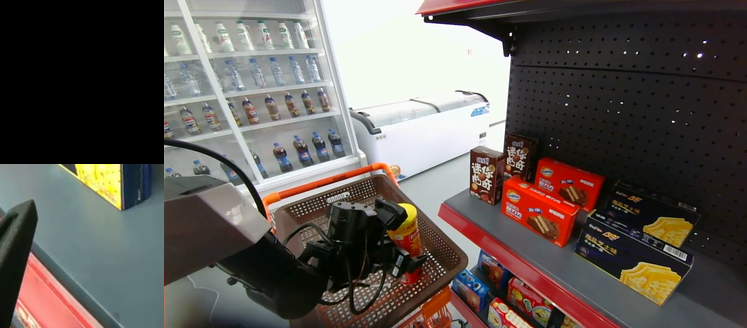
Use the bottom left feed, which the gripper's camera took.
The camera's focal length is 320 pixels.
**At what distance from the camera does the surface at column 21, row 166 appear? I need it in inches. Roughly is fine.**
15 in

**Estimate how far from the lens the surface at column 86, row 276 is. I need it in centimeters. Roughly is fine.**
25 cm

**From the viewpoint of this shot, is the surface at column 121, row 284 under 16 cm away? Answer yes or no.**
no

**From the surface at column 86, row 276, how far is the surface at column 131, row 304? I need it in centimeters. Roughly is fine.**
4 cm

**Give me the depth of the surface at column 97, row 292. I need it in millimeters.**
235 mm

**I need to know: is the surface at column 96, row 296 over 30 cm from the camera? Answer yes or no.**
no

